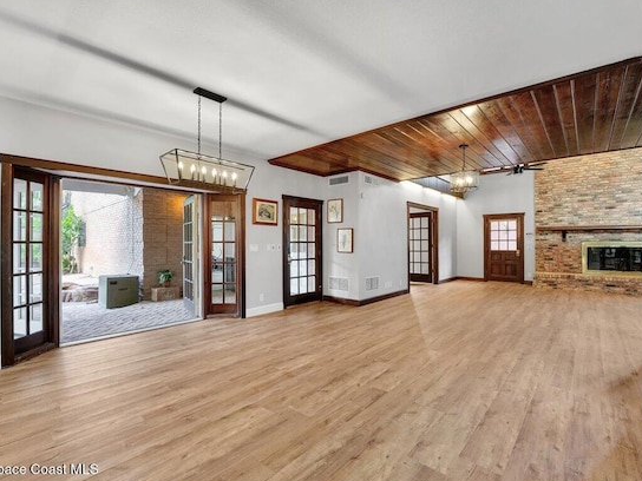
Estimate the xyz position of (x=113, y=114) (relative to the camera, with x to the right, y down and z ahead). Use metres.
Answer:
(-2.36, -1.43, 3.70)

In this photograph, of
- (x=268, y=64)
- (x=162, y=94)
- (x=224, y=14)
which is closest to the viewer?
(x=224, y=14)

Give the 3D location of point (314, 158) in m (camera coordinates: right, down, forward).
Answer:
(-0.11, -1.40, 5.58)

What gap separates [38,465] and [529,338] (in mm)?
4771

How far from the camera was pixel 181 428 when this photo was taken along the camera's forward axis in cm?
214

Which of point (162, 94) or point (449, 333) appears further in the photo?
point (449, 333)

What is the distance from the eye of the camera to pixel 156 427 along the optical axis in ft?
7.09

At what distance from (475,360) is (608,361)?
1339 millimetres

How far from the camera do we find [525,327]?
4682 millimetres

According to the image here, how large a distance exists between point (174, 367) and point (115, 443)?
122 cm

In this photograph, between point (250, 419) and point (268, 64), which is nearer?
point (250, 419)

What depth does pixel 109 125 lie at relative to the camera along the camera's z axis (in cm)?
394

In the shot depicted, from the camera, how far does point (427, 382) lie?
9.32ft

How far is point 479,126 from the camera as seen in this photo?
4023 millimetres

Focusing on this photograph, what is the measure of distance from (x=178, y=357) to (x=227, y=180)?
1.95 m

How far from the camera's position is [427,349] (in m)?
3.70

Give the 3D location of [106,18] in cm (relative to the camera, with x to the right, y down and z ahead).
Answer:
(-141, -146, 213)

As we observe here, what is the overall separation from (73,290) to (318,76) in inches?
290

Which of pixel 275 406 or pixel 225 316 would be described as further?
pixel 225 316

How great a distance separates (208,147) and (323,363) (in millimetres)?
3519

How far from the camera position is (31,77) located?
287 cm

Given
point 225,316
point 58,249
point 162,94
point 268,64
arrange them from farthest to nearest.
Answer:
point 225,316 → point 58,249 → point 162,94 → point 268,64

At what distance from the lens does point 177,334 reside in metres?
4.36
